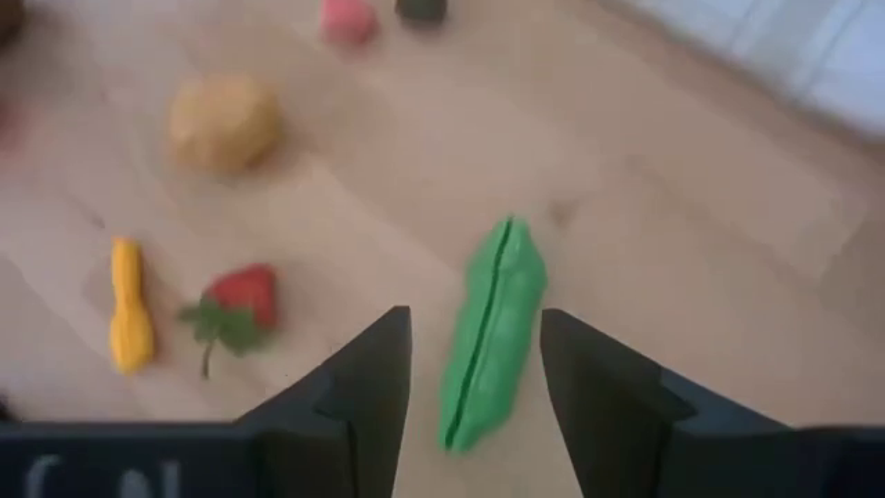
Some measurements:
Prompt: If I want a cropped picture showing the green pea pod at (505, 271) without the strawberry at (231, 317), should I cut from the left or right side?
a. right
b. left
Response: b.

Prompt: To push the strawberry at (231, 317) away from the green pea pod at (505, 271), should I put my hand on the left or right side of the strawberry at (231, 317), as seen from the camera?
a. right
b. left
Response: a.

